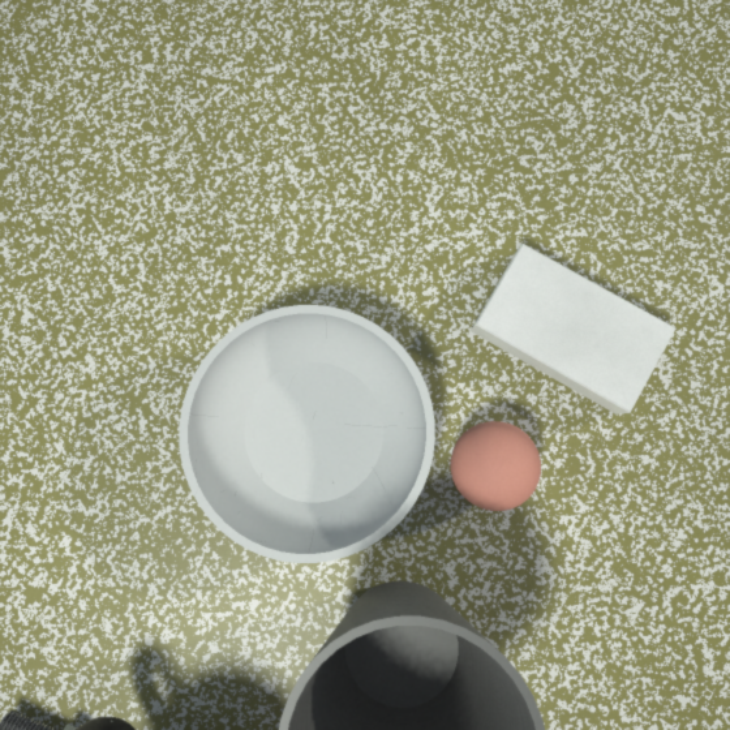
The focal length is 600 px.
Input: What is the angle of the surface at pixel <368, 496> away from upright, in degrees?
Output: 52
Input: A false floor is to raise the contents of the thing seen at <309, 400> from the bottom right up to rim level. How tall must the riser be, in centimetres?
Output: 3.0
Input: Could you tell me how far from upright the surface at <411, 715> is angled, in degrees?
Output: 7
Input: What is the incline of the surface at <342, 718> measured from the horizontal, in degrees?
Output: 83
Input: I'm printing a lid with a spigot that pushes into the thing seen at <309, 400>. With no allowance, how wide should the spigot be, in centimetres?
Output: 11.1
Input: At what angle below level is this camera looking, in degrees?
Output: 83
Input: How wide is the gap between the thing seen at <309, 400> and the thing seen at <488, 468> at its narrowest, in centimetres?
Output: 1.2
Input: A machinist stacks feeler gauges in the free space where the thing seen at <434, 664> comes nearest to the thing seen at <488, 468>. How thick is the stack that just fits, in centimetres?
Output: 4.5
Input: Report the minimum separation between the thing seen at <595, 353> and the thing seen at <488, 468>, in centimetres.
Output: 3.5
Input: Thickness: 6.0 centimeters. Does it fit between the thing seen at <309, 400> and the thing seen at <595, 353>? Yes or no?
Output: no
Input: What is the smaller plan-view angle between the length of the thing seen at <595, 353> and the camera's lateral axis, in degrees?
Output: 31
